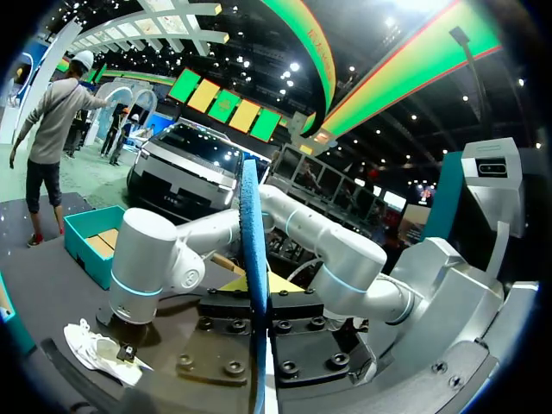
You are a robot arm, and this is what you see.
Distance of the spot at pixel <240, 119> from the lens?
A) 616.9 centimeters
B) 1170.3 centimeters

A

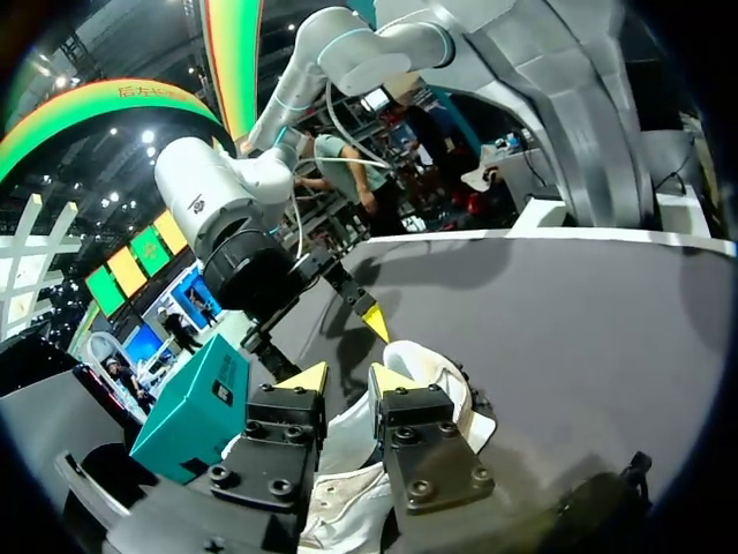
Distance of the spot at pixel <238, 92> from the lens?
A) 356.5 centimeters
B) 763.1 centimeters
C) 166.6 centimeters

A

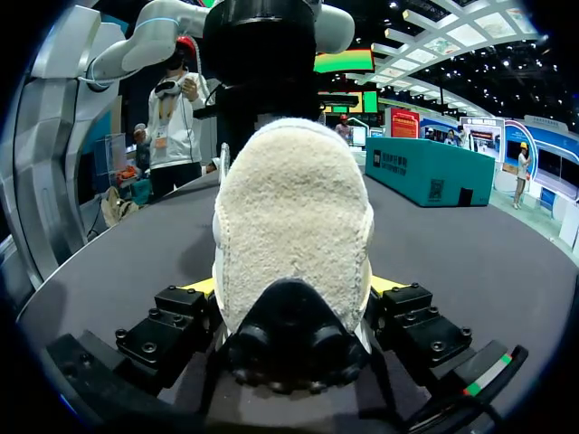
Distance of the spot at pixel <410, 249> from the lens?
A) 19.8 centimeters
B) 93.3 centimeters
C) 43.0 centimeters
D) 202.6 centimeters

A

